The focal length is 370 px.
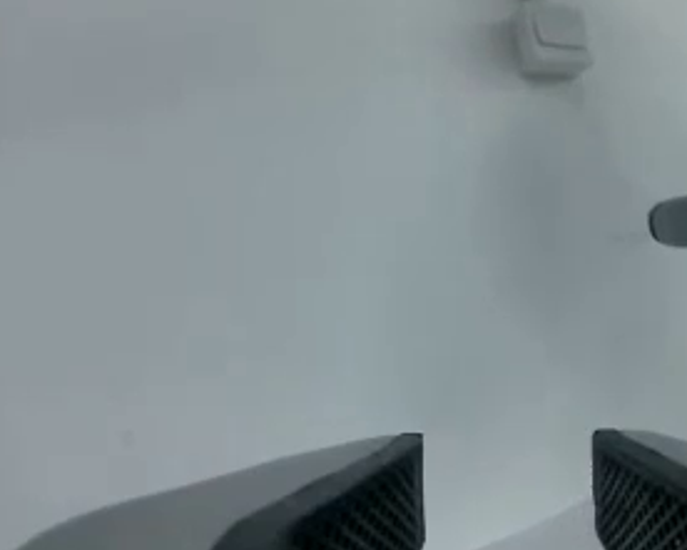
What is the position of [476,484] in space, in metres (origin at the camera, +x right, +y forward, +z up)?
(0.124, 0.357, -0.227)

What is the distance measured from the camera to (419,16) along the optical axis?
386mm

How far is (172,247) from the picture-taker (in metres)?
0.38

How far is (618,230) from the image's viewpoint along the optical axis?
1.179 feet

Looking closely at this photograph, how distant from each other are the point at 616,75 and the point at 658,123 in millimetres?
93

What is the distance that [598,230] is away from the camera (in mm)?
361

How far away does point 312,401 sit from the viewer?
36.8cm

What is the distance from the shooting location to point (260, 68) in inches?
15.35

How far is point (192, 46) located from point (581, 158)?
463 millimetres

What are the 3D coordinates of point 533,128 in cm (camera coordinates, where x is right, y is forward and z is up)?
(20.7, 37.2, 17.3)

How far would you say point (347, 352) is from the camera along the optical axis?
36.8 centimetres

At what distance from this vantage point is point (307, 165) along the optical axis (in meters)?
0.38

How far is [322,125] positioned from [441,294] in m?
0.21

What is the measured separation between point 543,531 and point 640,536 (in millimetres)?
401

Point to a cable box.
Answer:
(551, 41)
